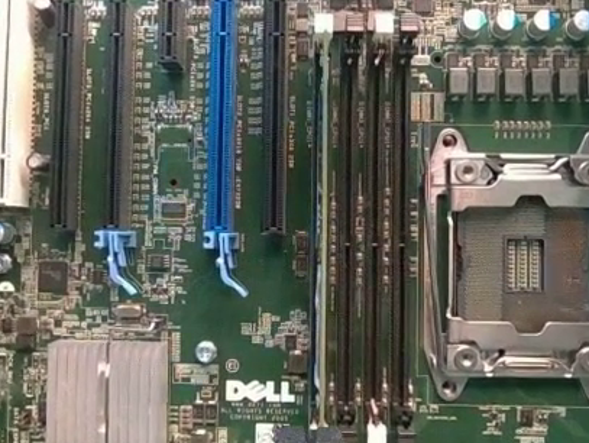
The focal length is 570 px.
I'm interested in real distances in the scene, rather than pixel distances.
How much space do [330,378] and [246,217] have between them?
0.069 m

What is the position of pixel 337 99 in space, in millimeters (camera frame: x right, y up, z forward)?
(17, 47, 221)

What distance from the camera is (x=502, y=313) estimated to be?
0.215 metres

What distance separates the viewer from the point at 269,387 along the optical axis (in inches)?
8.61

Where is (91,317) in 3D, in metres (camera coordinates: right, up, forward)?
(-0.079, -0.038, 0.221)

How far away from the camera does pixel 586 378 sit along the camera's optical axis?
21.5cm

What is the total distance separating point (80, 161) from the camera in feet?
0.734

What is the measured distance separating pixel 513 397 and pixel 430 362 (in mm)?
34

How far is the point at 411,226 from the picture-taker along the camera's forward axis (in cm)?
21.9

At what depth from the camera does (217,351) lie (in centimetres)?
22.0

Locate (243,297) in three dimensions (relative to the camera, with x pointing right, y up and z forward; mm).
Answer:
(-20, -29, 220)

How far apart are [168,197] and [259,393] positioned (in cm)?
8.4

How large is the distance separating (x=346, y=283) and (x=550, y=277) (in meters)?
0.077

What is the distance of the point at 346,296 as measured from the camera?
8.53 inches

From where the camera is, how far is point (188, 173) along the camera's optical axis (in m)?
0.223

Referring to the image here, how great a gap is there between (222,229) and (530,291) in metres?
0.118

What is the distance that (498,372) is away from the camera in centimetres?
21.2

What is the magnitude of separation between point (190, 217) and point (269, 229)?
3.3 cm
